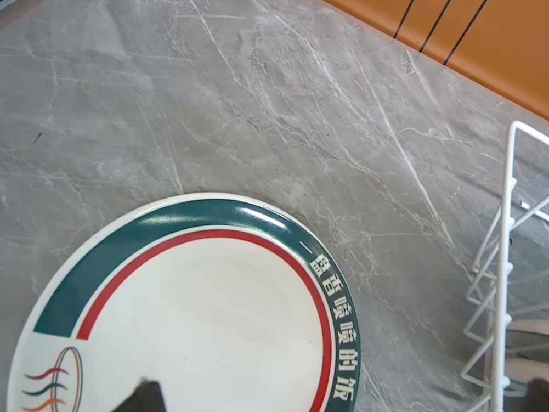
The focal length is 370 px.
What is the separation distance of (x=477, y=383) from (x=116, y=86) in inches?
13.64

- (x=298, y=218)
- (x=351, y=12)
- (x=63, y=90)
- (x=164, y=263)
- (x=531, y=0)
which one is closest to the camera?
(x=164, y=263)

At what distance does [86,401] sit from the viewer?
0.699ft

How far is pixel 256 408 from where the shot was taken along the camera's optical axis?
0.731ft

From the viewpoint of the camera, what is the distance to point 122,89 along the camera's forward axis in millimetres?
317

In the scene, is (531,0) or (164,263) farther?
(531,0)

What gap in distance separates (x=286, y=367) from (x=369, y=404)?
5.8cm

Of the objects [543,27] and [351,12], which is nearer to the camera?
[543,27]

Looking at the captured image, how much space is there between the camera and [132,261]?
0.806 ft

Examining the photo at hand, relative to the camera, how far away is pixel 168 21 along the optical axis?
0.360 metres

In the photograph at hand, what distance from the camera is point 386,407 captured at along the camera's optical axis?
233 millimetres

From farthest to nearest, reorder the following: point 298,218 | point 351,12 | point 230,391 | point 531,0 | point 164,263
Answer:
1. point 351,12
2. point 531,0
3. point 298,218
4. point 164,263
5. point 230,391

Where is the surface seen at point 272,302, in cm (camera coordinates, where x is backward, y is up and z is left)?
(-25.2, -5.9, -0.1)

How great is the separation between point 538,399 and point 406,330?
7.26 inches

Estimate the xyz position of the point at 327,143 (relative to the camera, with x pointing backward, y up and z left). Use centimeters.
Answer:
(-32.6, 5.3, -4.9)

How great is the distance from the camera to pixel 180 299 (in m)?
0.245

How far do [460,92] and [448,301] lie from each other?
0.241m

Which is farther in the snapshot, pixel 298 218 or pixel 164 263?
pixel 298 218

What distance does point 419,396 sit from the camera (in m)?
0.238

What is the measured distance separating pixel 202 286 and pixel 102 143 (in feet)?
0.412

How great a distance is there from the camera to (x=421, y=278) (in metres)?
0.278

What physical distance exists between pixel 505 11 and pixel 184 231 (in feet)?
1.308

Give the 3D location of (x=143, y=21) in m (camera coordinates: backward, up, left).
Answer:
(-0.356, 0.156, 0.113)
